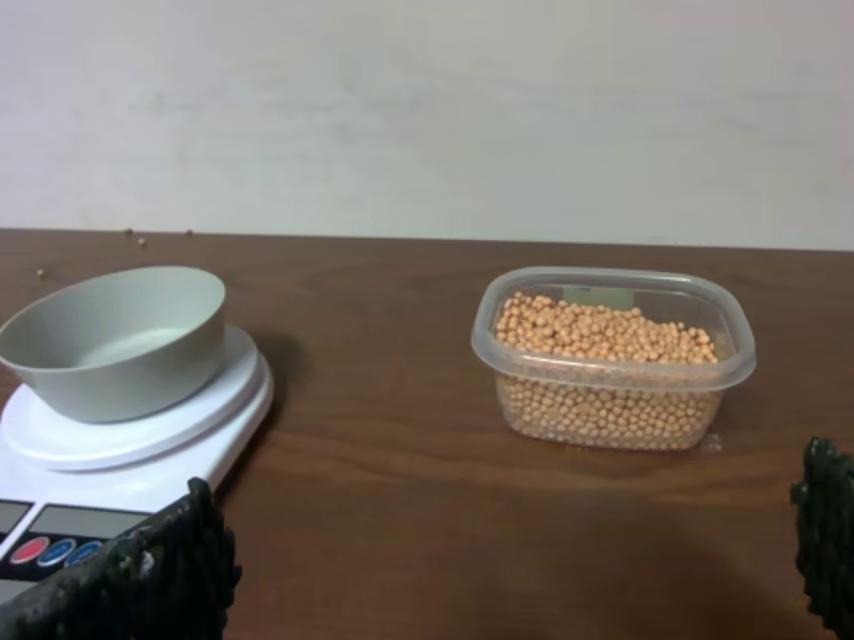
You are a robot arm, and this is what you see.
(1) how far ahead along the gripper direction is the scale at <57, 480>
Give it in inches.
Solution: Close to 6.6in.
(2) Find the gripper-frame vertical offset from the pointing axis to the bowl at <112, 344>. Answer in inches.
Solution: It's 4.0in down.
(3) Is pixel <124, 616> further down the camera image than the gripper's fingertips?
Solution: Yes.
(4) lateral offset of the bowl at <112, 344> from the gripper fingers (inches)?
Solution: Maybe 10.0in left.
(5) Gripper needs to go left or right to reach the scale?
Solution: Left, judging by the image.
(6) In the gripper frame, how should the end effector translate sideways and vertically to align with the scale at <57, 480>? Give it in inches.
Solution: It's 9.2in left and 5.3in down.
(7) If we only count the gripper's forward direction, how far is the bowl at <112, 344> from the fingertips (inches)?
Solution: 10.4in in the pointing direction.
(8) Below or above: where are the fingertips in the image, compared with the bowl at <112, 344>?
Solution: In the image, the fingertips are below the bowl at <112, 344>.
